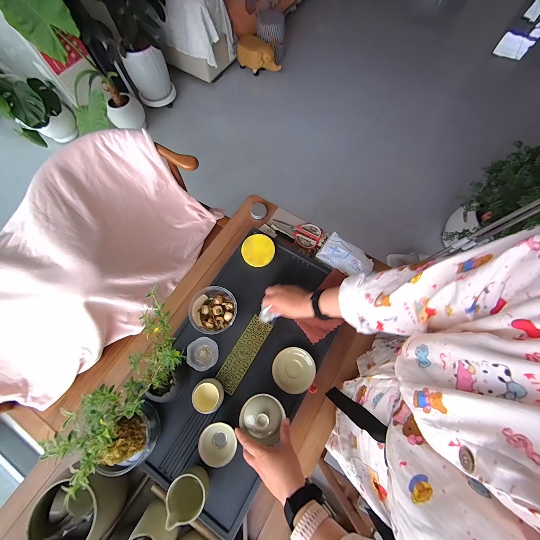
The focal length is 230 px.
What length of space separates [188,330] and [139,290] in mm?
404

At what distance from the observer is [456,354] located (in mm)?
231

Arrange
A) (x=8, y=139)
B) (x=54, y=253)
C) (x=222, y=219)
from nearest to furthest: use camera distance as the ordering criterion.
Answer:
1. (x=54, y=253)
2. (x=222, y=219)
3. (x=8, y=139)

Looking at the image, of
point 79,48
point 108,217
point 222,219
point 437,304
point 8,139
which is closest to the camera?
point 437,304

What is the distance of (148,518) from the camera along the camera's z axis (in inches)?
18.30

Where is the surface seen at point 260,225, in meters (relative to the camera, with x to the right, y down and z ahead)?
(-0.034, -0.155, 0.796)

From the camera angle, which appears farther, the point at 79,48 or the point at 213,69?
the point at 213,69

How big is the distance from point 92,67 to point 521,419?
7.547 ft

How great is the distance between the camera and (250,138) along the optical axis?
243.3cm

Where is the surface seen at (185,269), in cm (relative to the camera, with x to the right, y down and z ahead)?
(-37.1, -0.2, 101.7)

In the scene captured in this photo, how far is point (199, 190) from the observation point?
7.360ft

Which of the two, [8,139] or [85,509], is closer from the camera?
[85,509]

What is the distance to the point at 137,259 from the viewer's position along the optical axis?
0.866 meters

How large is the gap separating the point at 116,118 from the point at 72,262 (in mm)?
1571

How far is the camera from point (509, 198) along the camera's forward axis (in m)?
1.092

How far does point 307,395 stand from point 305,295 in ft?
0.913

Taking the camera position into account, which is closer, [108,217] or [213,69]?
[108,217]

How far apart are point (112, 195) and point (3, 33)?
6.316ft

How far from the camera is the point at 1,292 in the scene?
65.1cm

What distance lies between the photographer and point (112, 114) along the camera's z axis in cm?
168.2

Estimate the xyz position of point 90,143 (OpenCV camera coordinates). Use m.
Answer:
(-0.607, -0.428, 0.782)

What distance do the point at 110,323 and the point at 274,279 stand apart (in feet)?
2.319

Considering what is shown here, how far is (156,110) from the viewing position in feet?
6.378
